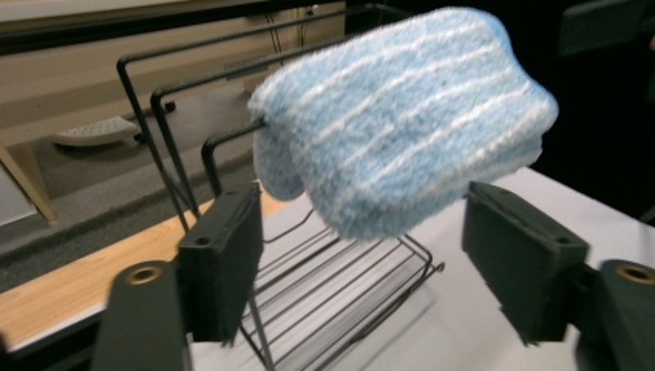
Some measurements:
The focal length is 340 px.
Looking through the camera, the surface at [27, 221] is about 47 inches away.
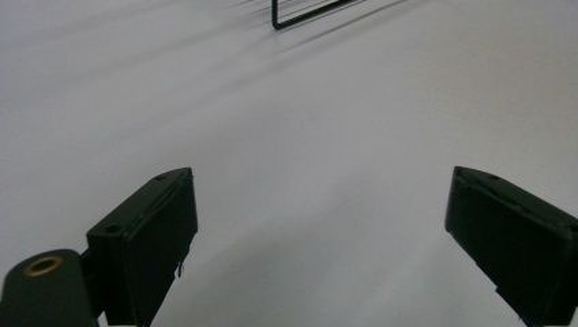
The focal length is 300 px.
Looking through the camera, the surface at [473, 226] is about 3 inches away.
